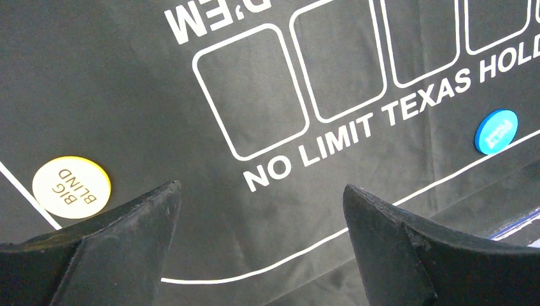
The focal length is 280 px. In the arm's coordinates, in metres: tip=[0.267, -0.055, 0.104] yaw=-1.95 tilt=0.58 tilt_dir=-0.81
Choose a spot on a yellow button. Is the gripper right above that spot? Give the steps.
Yellow button: pixel (72, 182)
Going straight down, the gripper lands at: (233, 140)
Gap right in the picture ≈ -0.122 m
Gap up in the picture ≈ -0.022 m
Picture right, in the arm's axes = (cos(yaw), sin(yaw)) = (cos(-1.95), sin(-1.95)) = (-0.370, -0.929)
Picture up, in the arm's axes = (-sin(yaw), cos(yaw)) = (0.929, -0.370)
Move = gap right × picture right + gap up × picture up = -0.122 × (-0.370, -0.929) + (-0.022) × (0.929, -0.370) = (0.025, 0.121) m
Goal = tip + move = (0.267, -0.055) + (0.025, 0.121) = (0.292, 0.066) m
Distance to move = √(0.025² + 0.121²) = 0.124 m
Lined up (within 0.02 m)? 0.124 ≥ 0.02, so no
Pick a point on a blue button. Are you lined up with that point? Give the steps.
Blue button: pixel (497, 129)
Going straight down, the gripper lands at: (233, 140)
Gap right in the picture ≈ 0.287 m
Gap up in the picture ≈ -0.006 m, after correcting for the viewing angle (in raw pixels, the point is above the landing spot)
Picture right, in the arm's axes = (cos(yaw), sin(yaw)) = (cos(-1.95), sin(-1.95)) = (-0.370, -0.929)
Picture up, in the arm's axes = (-sin(yaw), cos(yaw)) = (0.929, -0.370)
Move = gap right × picture right + gap up × picture up = 0.287 × (-0.370, -0.929) + (-0.006) × (0.929, -0.370) = (-0.112, -0.264) m
Goal = tip + move = (0.267, -0.055) + (-0.112, -0.264) = (0.155, -0.319) m
Distance to move = √((-0.112)² + (-0.264)²) = 0.287 m
Lined up (within 0.02 m)? 0.287 ≥ 0.02, so no
